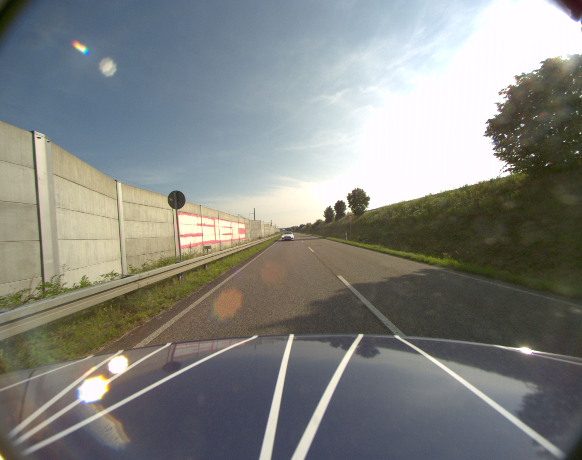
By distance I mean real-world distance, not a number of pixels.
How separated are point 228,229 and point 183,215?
461 inches

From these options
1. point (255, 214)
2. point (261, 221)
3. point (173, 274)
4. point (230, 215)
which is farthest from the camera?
point (255, 214)

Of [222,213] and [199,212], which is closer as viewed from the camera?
[199,212]

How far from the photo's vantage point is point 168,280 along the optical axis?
5.31m

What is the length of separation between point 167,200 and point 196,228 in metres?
13.8

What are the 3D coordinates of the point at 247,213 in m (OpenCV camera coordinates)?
(-11.68, -4.85, 53.45)

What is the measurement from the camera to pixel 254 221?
47.2 m

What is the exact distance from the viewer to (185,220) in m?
17.4

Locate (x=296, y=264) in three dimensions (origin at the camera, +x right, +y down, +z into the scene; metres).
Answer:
(0.20, 1.56, 9.88)

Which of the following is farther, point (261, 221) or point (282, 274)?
point (261, 221)

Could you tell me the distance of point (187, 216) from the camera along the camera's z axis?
17732 mm

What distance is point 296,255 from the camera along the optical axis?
521 inches

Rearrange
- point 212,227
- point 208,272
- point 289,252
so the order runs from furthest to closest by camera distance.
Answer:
point 212,227 → point 289,252 → point 208,272

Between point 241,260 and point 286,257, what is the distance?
2.87 m

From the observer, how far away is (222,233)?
26414 mm

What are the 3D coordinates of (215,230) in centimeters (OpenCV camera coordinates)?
(-903, -17, 2408)

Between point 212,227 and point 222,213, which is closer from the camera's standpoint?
point 212,227

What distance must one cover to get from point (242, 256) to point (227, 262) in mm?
2154

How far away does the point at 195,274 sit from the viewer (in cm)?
815

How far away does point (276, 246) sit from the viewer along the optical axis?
68.9ft

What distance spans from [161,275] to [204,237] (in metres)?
16.2

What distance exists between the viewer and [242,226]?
37.9 meters

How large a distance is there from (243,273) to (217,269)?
4.95 feet
